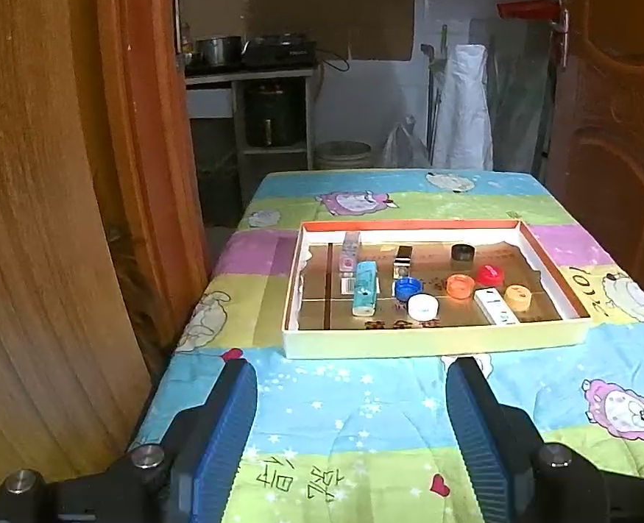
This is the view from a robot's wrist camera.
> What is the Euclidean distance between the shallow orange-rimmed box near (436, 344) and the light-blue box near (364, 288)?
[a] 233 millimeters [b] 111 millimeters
[b] 111 millimeters
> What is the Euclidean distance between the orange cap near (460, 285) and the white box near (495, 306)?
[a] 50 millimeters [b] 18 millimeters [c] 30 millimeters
[a] 50 millimeters
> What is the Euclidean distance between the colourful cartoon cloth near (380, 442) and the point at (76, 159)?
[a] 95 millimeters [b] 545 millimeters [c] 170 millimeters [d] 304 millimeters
[d] 304 millimeters
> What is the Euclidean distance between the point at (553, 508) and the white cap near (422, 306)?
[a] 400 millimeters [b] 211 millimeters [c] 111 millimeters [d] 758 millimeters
[a] 400 millimeters
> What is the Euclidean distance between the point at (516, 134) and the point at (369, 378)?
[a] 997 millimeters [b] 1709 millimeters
[b] 1709 millimeters
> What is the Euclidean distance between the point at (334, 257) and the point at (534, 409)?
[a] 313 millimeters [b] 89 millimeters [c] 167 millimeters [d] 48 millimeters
[a] 313 millimeters
